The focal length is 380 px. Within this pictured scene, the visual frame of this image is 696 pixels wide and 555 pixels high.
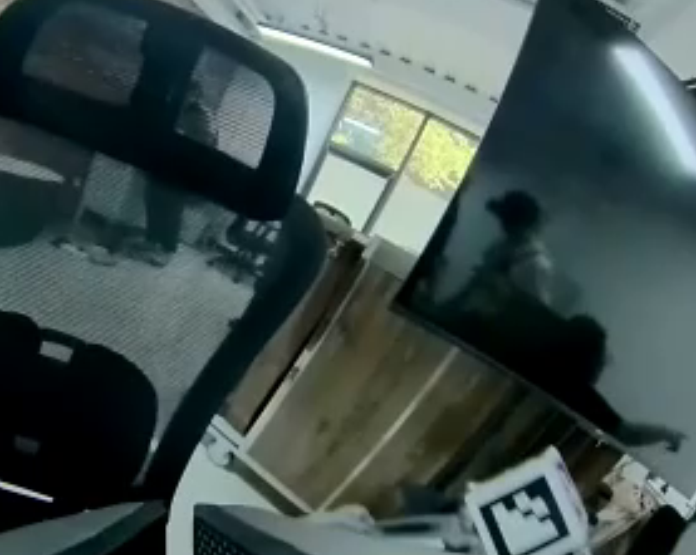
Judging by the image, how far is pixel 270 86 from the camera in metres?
0.361

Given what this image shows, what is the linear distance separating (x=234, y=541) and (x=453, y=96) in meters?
4.307

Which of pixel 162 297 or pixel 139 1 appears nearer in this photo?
pixel 139 1

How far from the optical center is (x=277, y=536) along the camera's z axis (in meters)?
0.080

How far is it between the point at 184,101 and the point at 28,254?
0.768 feet

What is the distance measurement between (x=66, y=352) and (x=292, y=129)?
14.18 inches

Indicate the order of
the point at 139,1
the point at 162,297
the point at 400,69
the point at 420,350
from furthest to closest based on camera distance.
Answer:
the point at 400,69 > the point at 420,350 > the point at 162,297 > the point at 139,1

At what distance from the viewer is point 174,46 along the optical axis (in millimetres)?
309

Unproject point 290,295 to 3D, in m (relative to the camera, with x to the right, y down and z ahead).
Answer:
(-0.069, 0.021, 0.472)

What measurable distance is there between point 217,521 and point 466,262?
83.6 cm

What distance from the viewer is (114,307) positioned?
36.6 centimetres

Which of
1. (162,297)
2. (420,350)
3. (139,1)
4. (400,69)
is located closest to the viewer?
(139,1)

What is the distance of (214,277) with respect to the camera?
1.368 ft

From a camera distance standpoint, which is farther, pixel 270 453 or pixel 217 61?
pixel 270 453

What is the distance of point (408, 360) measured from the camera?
127.7cm

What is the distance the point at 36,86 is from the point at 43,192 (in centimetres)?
10.8

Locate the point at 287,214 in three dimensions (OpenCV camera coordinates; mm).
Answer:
(-65, -71, 427)

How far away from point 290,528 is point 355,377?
1.259 meters

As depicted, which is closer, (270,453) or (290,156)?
(290,156)

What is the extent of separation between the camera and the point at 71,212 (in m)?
0.316

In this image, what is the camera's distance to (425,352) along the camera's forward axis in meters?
1.264

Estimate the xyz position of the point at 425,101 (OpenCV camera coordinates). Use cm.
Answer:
(85.3, -173.6, 389.6)

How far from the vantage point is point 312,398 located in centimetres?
134.1
